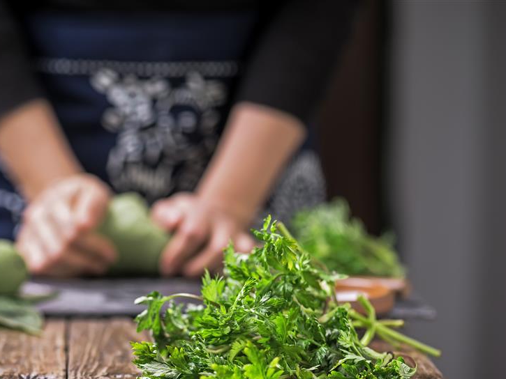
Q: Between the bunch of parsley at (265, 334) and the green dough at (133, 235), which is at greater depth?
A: The green dough.
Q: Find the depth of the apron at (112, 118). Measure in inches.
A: Its depth is about 64 in.
